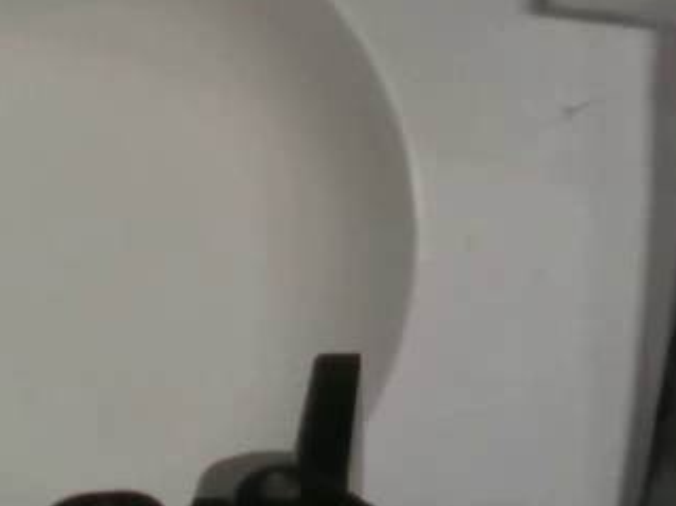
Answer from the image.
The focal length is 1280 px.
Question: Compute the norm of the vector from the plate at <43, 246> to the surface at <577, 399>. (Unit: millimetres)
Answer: Around 138 millimetres.

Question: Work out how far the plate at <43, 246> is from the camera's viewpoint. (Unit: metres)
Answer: It's 0.320 metres away.

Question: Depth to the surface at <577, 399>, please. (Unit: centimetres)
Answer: Around 32.4 centimetres.

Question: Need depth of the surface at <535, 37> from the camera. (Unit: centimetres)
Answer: About 33.9 centimetres from the camera.

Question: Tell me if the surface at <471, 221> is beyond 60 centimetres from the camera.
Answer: No

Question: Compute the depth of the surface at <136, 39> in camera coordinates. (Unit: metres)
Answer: The depth is 0.327 metres.

